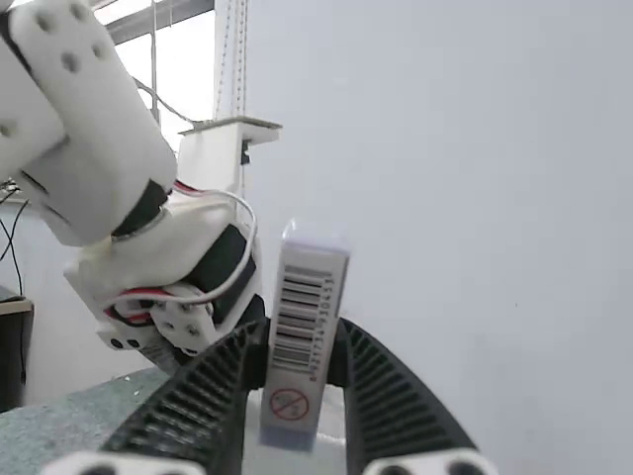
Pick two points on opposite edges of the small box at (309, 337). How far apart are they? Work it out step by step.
True size ≈ 1.6 cm
Edges: (270, 331), (332, 341)
Size in pixels = √((332 − 270)² + (341 − 331)²) = 63 px
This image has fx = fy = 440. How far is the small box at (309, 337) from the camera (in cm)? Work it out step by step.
Distance = focal length × true size ÷ size in pixels = 440 × 1.6 ÷ 63 = 11.2 cm
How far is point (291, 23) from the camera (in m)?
0.55
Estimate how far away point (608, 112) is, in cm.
33.2
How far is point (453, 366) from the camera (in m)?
0.41
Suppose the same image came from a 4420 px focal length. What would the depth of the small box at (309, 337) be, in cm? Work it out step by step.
Distance = focal length × true size ÷ size in pixels = 4420 × 1.6 ÷ 63 = 112.3 cm
